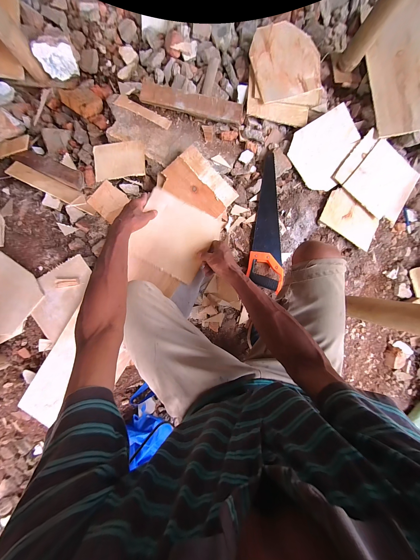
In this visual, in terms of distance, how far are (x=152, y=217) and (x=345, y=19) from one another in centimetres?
103.2

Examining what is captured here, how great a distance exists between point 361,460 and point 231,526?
125 millimetres

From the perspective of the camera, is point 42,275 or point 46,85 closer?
point 42,275

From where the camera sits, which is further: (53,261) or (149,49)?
(149,49)

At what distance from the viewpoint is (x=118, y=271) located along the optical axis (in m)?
0.397

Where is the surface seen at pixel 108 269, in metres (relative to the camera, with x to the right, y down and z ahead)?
(-0.191, -0.020, 0.383)

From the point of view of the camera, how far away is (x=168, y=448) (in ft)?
0.836

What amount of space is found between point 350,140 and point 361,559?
0.921 meters

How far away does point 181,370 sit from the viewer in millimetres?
441

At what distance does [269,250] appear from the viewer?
0.672 m

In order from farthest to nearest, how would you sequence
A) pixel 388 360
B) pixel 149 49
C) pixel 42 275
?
pixel 388 360 → pixel 149 49 → pixel 42 275

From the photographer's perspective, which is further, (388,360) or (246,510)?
(388,360)

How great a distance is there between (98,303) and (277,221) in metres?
0.575

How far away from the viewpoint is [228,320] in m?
0.714

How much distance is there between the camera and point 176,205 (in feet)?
1.798

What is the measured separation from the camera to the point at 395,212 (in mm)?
714

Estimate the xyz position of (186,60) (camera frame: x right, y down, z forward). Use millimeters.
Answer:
(-80, -750, 696)

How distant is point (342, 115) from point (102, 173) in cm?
81.3

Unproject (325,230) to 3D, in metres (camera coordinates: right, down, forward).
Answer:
(0.402, -0.173, 0.711)

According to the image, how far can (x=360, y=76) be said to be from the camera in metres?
0.710

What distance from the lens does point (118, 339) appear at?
343 millimetres

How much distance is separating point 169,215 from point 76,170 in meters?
0.383

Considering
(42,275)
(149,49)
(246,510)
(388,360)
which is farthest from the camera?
(388,360)
